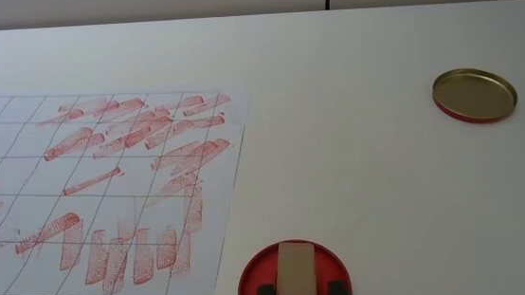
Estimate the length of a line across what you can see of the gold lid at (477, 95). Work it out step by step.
True size ≈ 6.8 cm
Endpoints: (432, 95), (516, 95)
Apparent size = 516 - 432 = 84 px
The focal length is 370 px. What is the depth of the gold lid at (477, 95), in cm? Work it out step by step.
Depth = focal length × true size / apparent size = 370 × 6.8 / 84 = 30.0 cm
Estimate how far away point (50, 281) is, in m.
0.230
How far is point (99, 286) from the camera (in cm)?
22.6
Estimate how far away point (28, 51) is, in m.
0.383
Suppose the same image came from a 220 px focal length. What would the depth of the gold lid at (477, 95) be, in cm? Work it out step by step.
Depth = focal length × true size / apparent size = 220 × 6.8 / 84 = 17.8 cm
